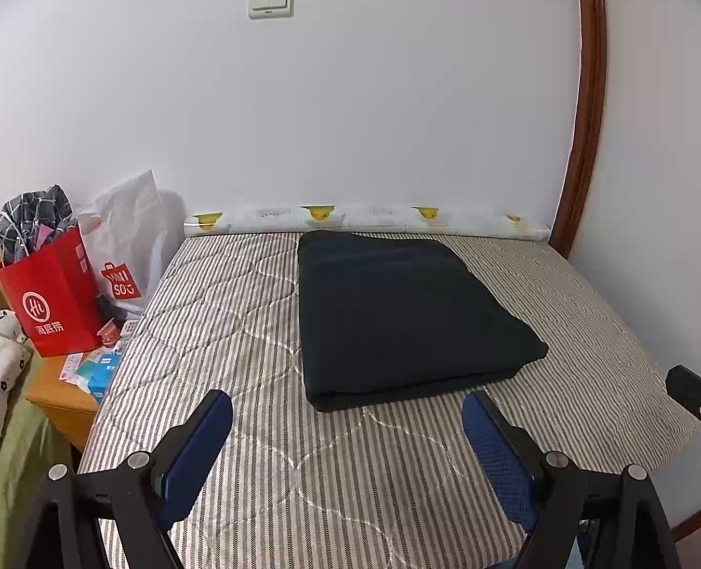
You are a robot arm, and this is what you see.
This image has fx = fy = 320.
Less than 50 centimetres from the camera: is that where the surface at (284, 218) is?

Nope.

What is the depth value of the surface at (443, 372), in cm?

About 33.2 centimetres.

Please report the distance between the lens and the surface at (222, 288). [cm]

About 48.8 centimetres.

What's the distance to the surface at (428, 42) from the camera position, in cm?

About 52.5 centimetres.

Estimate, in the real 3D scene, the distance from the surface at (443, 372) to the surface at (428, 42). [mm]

About 647 millimetres.

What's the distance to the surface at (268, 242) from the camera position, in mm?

About 622 millimetres.

